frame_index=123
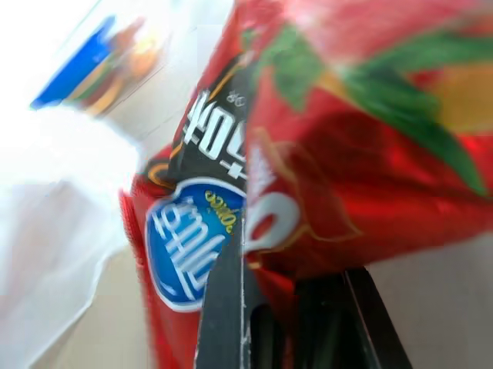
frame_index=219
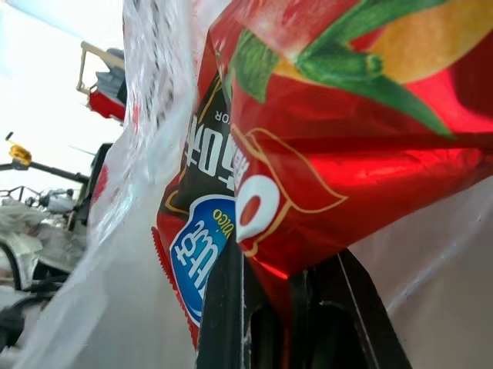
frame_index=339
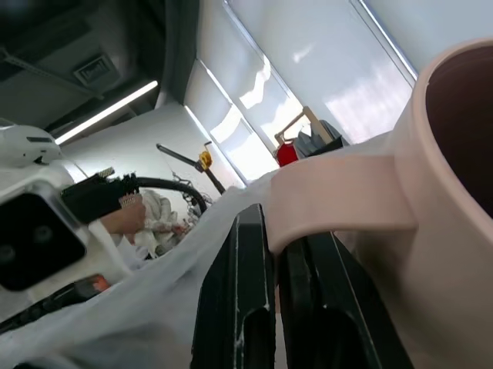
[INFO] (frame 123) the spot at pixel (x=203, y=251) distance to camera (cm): 10
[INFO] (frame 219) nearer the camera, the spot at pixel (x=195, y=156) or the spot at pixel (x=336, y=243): spot at pixel (x=336, y=243)
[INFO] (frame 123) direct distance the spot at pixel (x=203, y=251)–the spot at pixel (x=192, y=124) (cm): 5
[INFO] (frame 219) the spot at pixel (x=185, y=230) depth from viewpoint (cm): 11
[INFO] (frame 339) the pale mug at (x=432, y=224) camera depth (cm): 6
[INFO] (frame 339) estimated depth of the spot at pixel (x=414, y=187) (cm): 6
